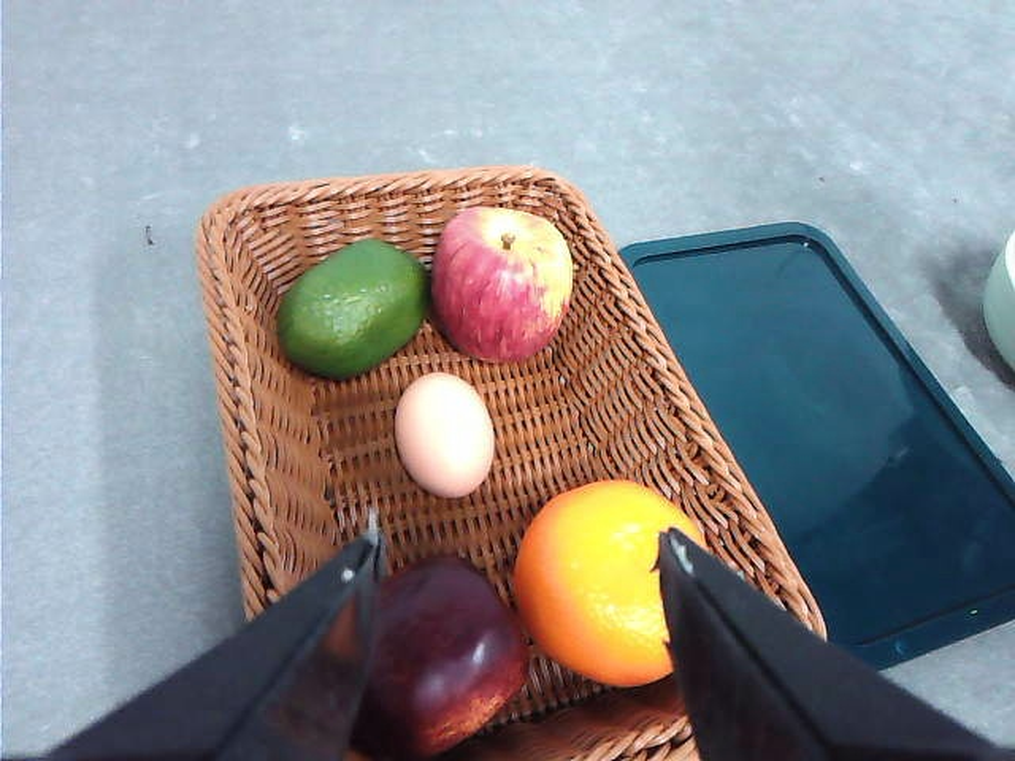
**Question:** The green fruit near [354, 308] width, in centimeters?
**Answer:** 5.3 cm.

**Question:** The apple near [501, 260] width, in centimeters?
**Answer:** 6.9 cm.

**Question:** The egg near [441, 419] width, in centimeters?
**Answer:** 4.4 cm.

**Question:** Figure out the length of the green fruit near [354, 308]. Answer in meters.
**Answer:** 0.078 m.

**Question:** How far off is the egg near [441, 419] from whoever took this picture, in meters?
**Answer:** 0.313 m.

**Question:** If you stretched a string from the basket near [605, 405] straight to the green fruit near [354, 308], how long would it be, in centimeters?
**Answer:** 12.9 cm.

